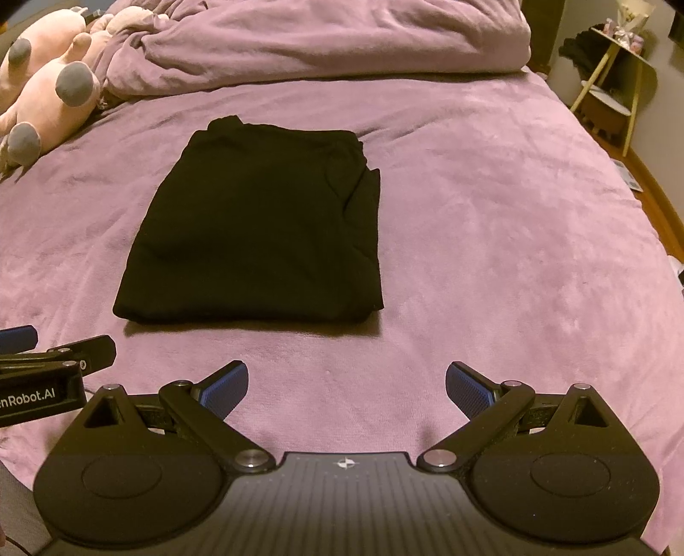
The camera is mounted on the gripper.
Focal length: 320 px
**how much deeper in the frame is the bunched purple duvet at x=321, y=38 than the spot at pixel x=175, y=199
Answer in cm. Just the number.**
16

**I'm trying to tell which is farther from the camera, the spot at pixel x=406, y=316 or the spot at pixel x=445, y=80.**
spot at pixel x=445, y=80

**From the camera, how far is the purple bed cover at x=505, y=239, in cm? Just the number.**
28

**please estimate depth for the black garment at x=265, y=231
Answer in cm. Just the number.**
25

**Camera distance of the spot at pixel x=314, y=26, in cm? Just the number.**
45

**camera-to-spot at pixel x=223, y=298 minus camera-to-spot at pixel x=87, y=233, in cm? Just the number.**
-8

